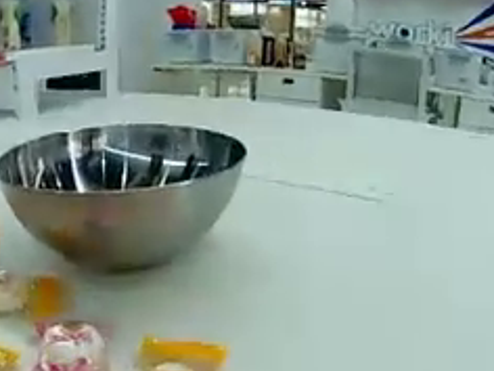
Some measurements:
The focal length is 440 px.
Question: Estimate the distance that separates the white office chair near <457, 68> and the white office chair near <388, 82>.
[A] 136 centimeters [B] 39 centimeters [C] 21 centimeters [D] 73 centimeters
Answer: [B] 39 centimeters

